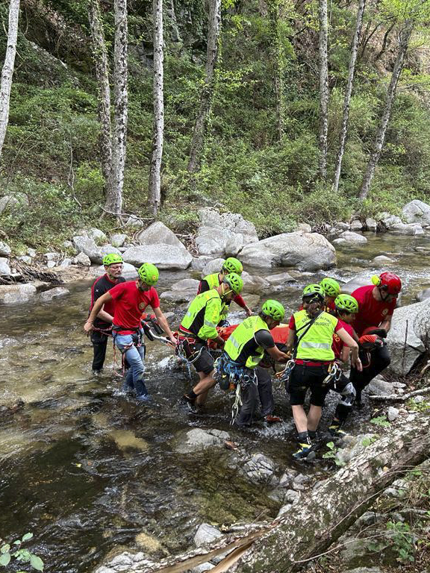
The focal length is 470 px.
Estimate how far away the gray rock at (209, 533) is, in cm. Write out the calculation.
Endpoints: (194, 535), (222, 535)
True size: about 23.8 cm
Size in the image = 222 - 194 = 28 px
Distance from the camera = focal length * true size / size in the image = 470 * 23.8 / 28 = 399.5 cm
